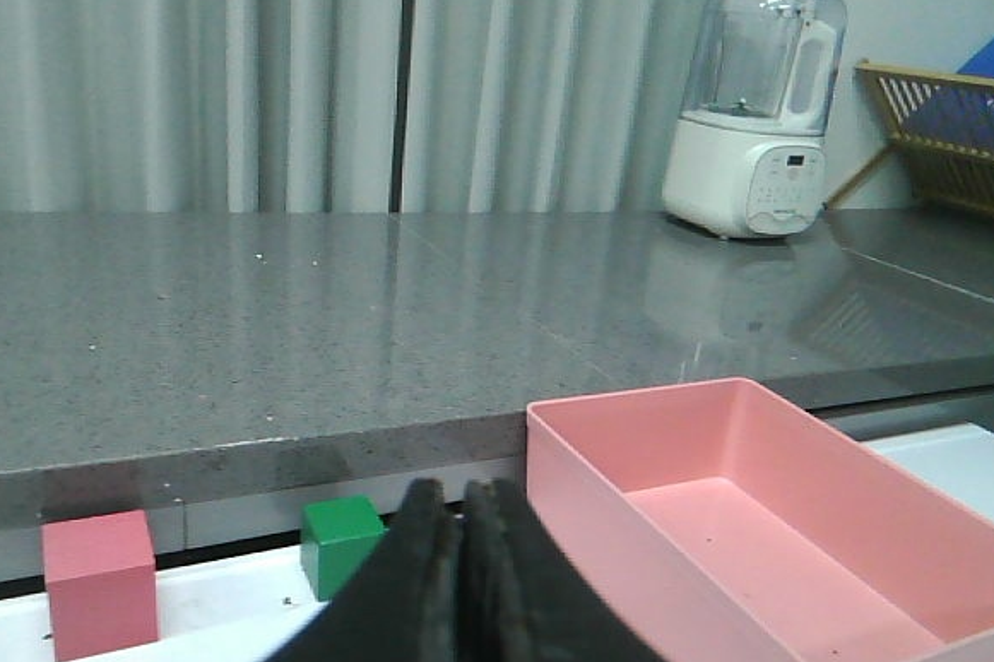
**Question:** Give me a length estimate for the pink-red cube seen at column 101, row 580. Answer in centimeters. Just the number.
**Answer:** 8

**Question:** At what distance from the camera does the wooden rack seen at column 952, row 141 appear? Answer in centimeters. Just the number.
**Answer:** 158

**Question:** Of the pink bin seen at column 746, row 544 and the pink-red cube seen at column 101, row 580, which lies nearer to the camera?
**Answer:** pink-red cube

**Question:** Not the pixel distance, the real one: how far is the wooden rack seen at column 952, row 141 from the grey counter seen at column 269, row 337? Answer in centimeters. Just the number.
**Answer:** 141

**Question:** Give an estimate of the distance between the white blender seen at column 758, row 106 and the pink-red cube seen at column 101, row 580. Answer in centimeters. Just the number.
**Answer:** 114

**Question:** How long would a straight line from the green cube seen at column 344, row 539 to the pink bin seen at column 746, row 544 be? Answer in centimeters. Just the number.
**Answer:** 34

